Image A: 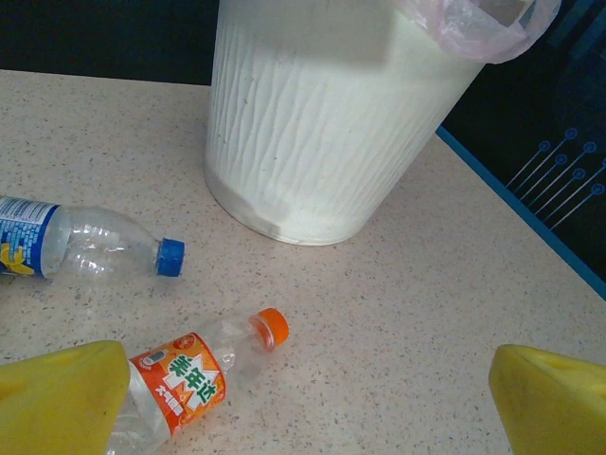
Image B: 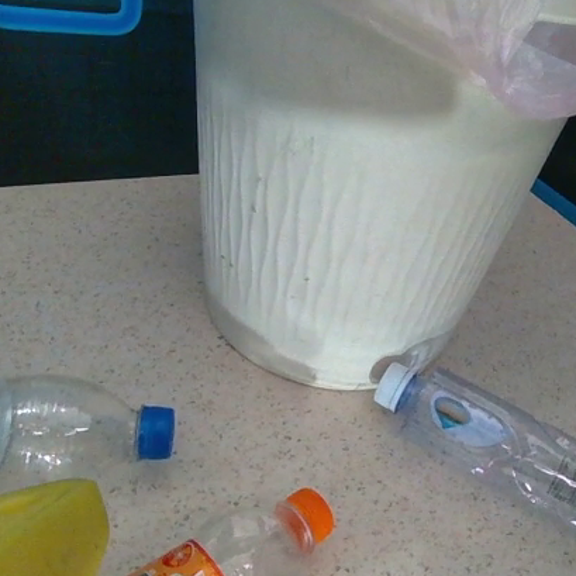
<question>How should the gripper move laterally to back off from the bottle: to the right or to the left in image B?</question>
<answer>left</answer>
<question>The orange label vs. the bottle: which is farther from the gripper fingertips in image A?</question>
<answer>the bottle</answer>
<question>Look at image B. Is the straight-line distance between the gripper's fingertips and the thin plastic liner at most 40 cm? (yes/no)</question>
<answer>yes</answer>
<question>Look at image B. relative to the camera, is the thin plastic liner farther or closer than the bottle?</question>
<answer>closer</answer>
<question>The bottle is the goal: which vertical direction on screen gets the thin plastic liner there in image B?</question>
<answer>down</answer>
